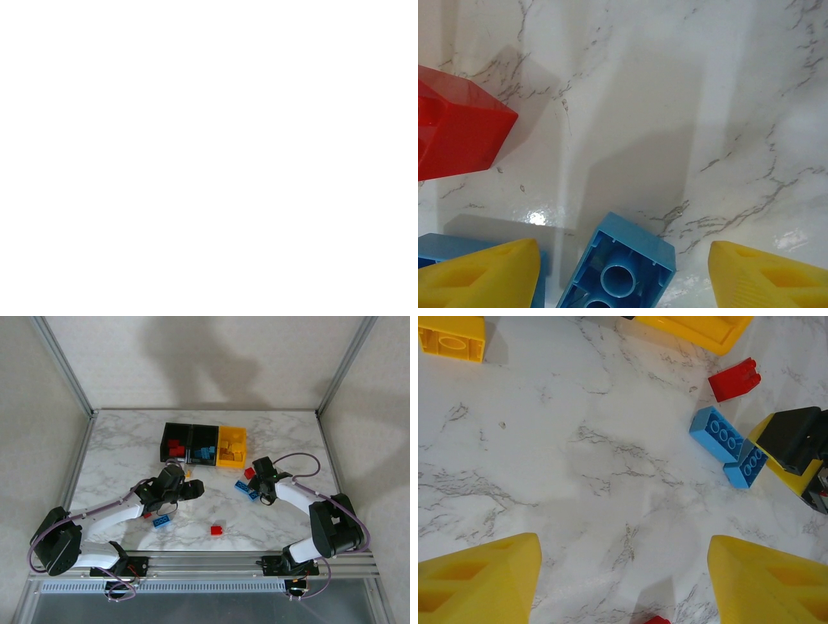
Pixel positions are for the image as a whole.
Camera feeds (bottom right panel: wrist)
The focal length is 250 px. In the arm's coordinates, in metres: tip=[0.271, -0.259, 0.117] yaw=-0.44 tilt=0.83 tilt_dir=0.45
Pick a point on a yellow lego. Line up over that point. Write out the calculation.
Yellow lego: pixel (451, 337)
Spot straight below the gripper: (542, 519)
Error right in the image ≈ -0.062 m
Error up in the image ≈ 0.104 m
Image right, in the arm's axes = (cos(yaw), sin(yaw)) = (cos(-0.44), sin(-0.44)) = (0.905, -0.426)
Image up, in the arm's axes = (-sin(yaw), cos(yaw)) = (0.426, 0.905)
Move = error right × image right + error up × image up = -0.062 × (0.905, -0.426) + 0.104 × (0.426, 0.905) = (-0.012, 0.121) m
Target = tip + move = (0.271, -0.259) + (-0.012, 0.121) = (0.259, -0.138) m
Distance to move = √((-0.012)² + 0.121²) = 0.122 m
Already lined up (within 0.02 m)? 0.122 ≥ 0.02, so no
